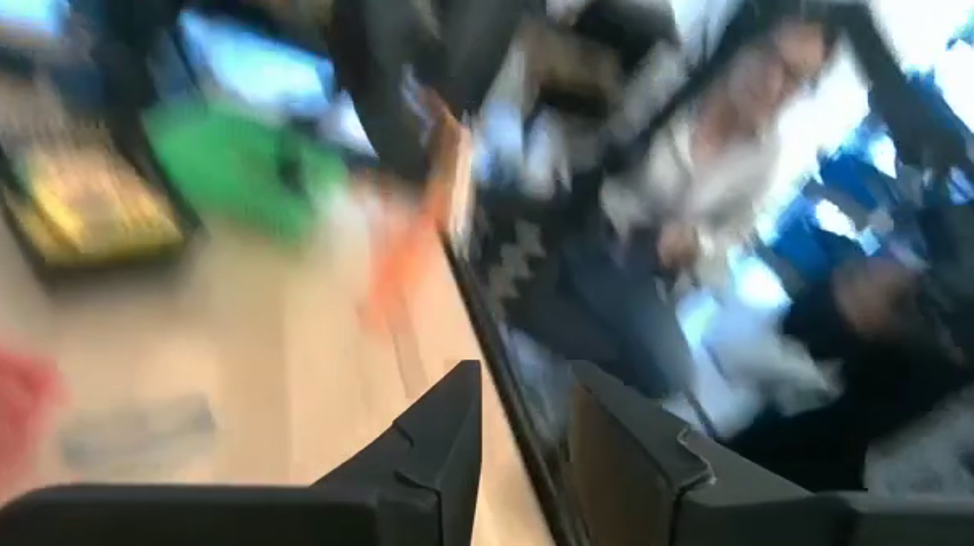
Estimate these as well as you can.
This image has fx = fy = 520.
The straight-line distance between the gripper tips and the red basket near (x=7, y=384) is 0.29 meters.
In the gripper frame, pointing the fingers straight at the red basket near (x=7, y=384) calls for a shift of 0.25 meters left and 0.08 meters down.
